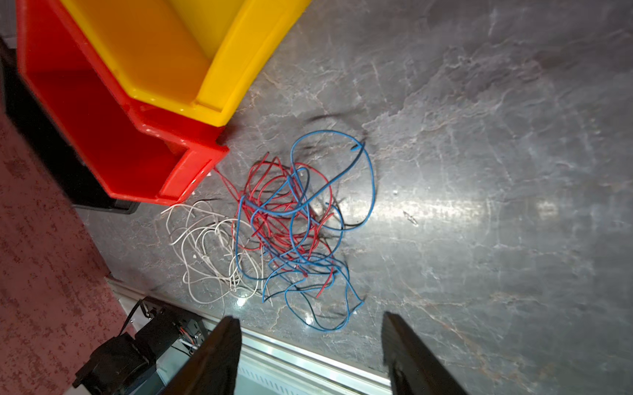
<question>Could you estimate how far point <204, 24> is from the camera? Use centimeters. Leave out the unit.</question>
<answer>19.9</answer>
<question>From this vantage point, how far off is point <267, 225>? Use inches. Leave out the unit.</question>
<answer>10.6</answer>
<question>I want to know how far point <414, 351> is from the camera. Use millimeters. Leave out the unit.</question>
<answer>76</answer>
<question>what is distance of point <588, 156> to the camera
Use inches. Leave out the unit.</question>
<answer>5.4</answer>
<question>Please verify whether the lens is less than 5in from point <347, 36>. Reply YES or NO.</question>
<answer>NO</answer>
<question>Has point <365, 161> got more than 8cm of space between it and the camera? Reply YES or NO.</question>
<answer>YES</answer>
